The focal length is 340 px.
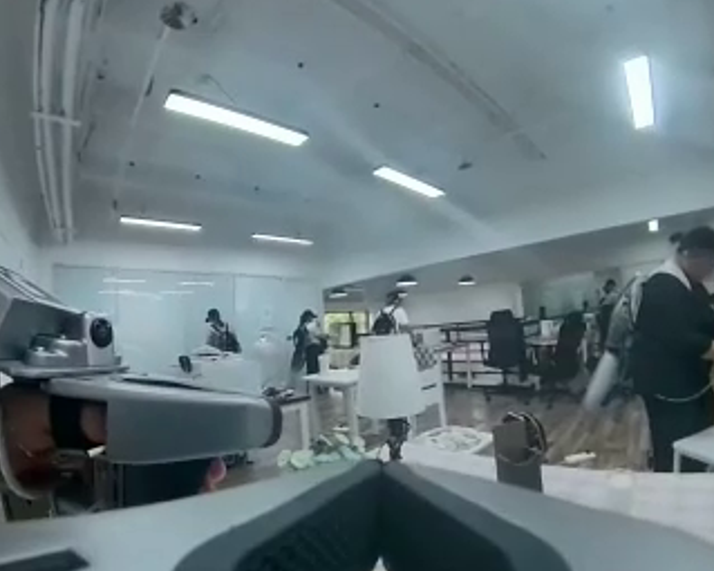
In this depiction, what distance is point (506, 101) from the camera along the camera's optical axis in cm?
305.0

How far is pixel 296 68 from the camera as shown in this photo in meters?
2.776

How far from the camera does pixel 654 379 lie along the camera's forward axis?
4.044 ft

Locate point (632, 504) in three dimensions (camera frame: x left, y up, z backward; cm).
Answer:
(-47.9, -39.4, -42.2)

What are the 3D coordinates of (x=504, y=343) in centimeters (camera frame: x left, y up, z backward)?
(-195.0, -77.9, -418.4)

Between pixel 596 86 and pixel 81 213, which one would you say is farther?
pixel 81 213

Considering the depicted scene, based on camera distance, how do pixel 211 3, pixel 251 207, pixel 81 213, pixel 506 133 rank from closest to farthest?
pixel 211 3 < pixel 506 133 < pixel 81 213 < pixel 251 207

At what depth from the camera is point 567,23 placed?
6.335 ft

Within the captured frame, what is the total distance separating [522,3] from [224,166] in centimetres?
414.9

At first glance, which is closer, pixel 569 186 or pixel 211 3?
pixel 211 3

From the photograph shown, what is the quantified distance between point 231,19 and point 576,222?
4308mm

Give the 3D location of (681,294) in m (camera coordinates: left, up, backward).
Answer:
(-1.470, -0.042, -1.145)

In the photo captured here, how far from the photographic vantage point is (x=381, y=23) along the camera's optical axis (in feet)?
6.697

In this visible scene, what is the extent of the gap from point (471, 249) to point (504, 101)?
2.291 meters

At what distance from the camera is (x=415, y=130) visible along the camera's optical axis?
3.770 m

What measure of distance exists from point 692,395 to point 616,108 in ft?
10.711

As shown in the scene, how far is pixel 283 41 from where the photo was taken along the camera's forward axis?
8.009ft

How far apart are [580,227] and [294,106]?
12.212ft

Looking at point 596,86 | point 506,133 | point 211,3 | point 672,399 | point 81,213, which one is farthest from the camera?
point 81,213

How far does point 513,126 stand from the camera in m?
3.425

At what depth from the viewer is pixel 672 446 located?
44.47 inches

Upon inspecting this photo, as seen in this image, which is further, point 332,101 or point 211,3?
point 332,101

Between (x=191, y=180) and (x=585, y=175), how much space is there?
565.7cm
